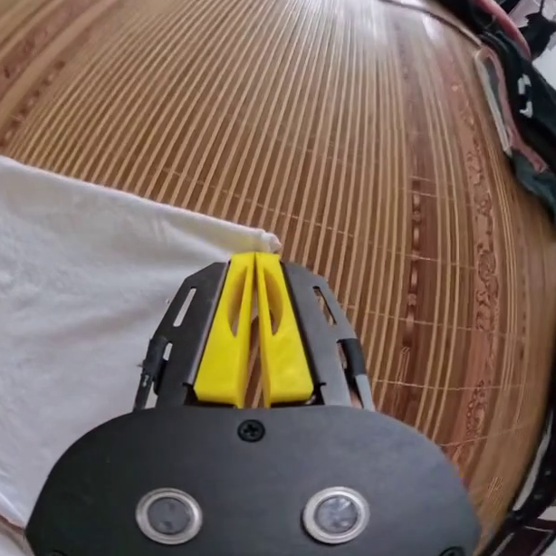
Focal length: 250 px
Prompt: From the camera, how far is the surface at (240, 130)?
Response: about 8.7 inches

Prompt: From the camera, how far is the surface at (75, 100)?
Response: about 6.9 inches

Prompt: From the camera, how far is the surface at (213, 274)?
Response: about 4.0 inches

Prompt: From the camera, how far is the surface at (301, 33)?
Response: about 10.3 inches

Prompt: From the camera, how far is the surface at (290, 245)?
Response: about 8.7 inches

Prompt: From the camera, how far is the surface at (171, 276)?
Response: about 7.5 inches

